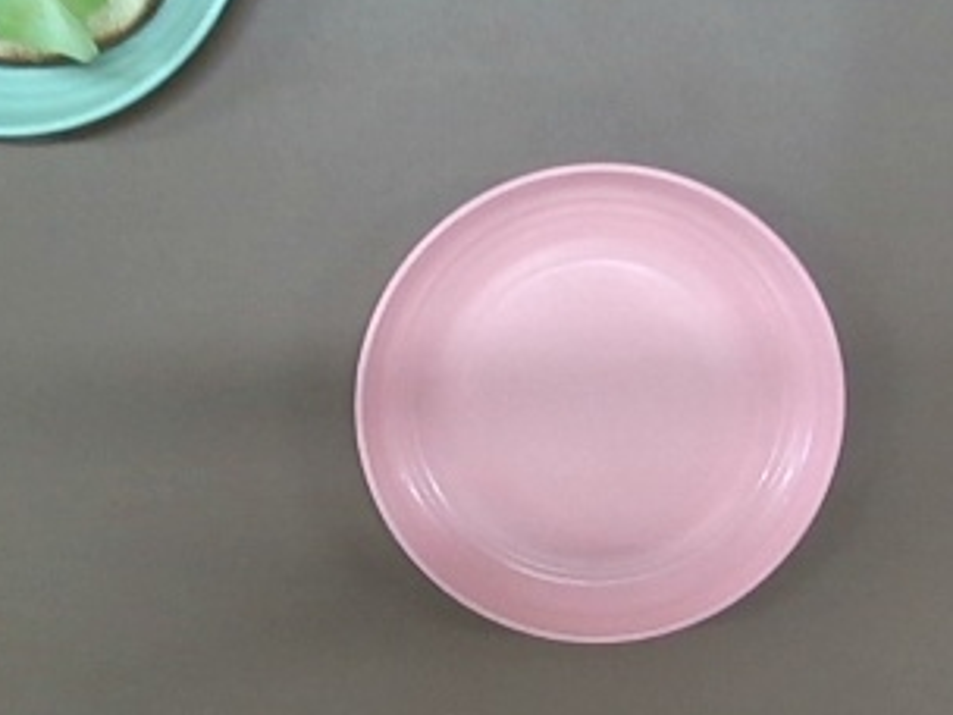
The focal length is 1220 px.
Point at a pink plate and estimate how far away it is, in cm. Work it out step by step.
Pixel: (603, 368)
Edge pixels: (358, 404), (841, 404)
Size in the image = 841 - 358 = 483 px
Real size: about 19.7 cm
Depth = focal length * real size / size in the image = 1220 * 19.7 / 483 = 49.8 cm
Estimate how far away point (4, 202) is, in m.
0.491
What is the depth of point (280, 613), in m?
0.529
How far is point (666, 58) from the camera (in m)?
0.492
